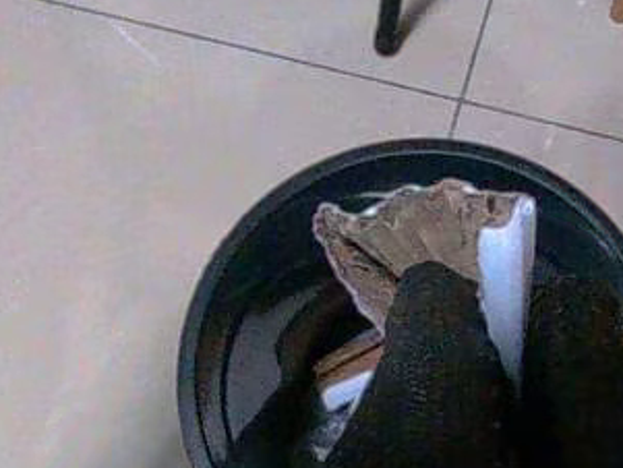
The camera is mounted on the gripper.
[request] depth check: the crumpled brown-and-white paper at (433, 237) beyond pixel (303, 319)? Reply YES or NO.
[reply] NO
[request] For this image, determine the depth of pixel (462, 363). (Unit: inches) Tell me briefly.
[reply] The camera sees pixel (462, 363) at a depth of 2.8 inches.
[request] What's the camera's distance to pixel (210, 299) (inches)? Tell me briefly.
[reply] The camera is separated from pixel (210, 299) by 17.5 inches.
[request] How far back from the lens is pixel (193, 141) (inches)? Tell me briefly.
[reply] Seen from the camera, pixel (193, 141) lies at a depth of 30.6 inches.
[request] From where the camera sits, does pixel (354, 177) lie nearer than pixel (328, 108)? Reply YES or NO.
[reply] YES
